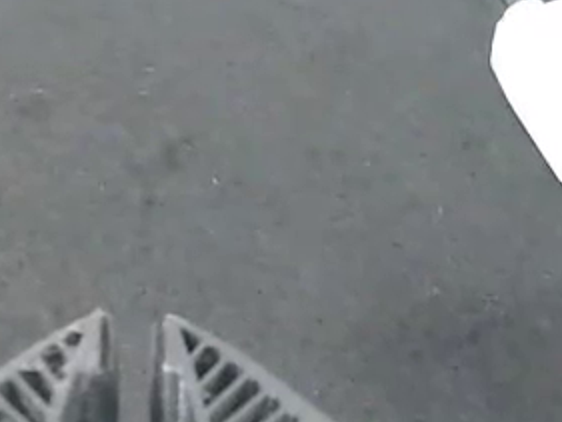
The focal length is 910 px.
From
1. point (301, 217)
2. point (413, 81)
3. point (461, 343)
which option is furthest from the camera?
point (413, 81)

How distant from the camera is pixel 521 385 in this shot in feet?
0.71

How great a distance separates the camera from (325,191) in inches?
9.84

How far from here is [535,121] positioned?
25.5 cm

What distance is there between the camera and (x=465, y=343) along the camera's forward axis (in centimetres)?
22.4

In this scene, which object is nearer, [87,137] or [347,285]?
[347,285]

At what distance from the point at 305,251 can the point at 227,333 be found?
31mm

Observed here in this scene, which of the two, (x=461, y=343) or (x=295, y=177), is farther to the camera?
(x=295, y=177)

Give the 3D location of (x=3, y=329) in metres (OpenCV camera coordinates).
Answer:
(-0.073, 0.031, 0.234)

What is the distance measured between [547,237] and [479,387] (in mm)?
45

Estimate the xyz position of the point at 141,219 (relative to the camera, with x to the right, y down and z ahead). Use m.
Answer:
(-0.039, 0.002, 0.249)

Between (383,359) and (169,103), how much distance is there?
0.10m

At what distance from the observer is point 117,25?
291 mm

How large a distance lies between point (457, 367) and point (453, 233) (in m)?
0.04

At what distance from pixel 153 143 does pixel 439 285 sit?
9.1cm

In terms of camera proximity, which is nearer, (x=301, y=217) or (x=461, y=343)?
(x=461, y=343)

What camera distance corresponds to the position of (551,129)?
0.820ft

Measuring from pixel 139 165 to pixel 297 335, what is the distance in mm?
71

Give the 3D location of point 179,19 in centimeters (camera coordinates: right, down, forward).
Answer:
(-3.3, -6.2, 29.1)

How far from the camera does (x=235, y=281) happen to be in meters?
0.24

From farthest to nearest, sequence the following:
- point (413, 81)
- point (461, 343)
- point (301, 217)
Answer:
point (413, 81) → point (301, 217) → point (461, 343)

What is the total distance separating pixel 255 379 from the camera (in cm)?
11.8

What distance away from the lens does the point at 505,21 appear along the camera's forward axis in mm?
260
